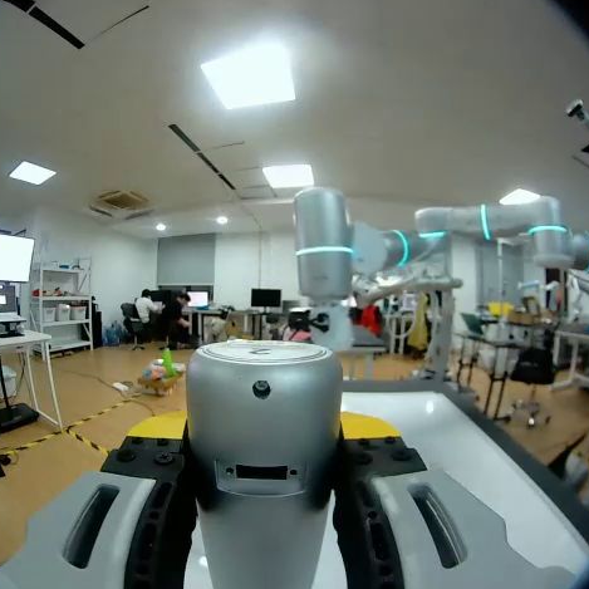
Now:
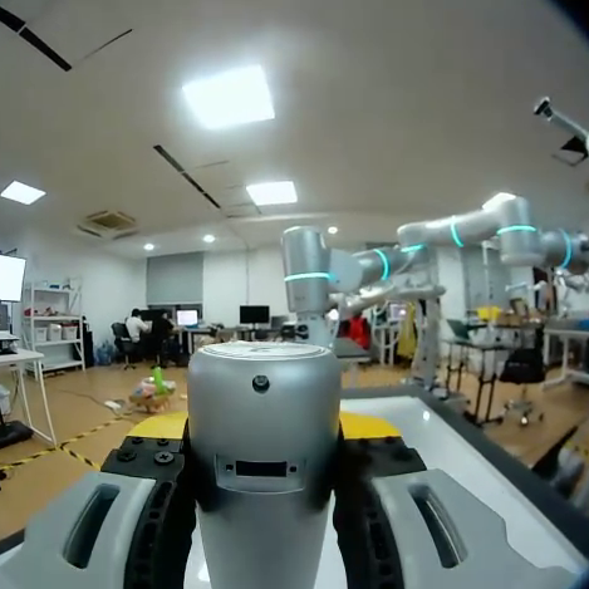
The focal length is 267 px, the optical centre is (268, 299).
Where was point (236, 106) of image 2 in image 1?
[256, 85]
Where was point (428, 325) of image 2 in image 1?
[443, 318]
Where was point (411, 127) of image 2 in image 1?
[433, 116]
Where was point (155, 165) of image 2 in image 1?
[169, 144]
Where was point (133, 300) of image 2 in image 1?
[144, 280]
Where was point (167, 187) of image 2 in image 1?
[181, 167]
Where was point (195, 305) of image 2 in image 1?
[206, 287]
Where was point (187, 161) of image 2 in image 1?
[203, 141]
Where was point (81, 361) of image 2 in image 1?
[89, 341]
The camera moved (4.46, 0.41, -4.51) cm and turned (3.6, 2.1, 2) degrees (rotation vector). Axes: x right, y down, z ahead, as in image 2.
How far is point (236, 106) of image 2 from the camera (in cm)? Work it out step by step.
In image 1: (256, 85)
Lens distortion: too large to triangulate
Depth by eye ≈ 161.1 cm
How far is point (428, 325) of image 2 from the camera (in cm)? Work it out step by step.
In image 1: (443, 318)
Lens distortion: too large to triangulate
Depth by eye ≈ 206.5 cm
